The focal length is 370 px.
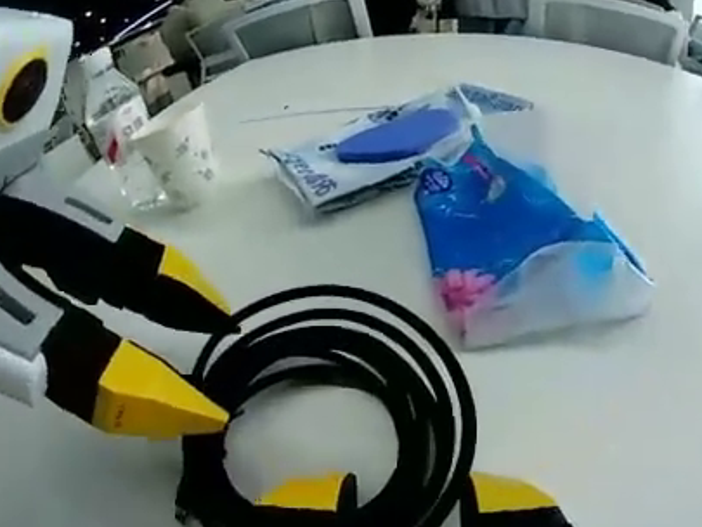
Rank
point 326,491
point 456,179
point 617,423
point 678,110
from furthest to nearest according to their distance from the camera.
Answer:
point 678,110 → point 456,179 → point 617,423 → point 326,491

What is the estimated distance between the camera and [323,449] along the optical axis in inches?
5.47

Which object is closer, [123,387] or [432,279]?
[123,387]

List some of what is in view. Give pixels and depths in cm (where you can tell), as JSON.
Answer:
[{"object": "blue tissue pack", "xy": [526, 245]}, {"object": "paper cup", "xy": [175, 160], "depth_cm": 28.2}]

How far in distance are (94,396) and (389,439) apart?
11.2cm

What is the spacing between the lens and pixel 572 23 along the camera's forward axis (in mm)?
660

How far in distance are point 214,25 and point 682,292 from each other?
3119 millimetres

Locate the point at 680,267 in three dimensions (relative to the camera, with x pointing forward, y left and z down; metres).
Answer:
(0.159, -0.200, -0.006)

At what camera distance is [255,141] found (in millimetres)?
406

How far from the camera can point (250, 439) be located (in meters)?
0.149

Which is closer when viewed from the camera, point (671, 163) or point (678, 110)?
point (671, 163)

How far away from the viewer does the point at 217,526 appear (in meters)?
0.113

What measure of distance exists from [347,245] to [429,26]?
108.49 inches

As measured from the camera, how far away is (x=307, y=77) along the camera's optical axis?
1.994 ft

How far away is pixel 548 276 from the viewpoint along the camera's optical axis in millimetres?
135

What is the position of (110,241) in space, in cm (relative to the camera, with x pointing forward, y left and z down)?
(12.8, 10.0, -1.2)

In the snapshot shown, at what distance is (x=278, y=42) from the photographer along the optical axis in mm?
993

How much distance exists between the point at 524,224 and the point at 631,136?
0.265 metres
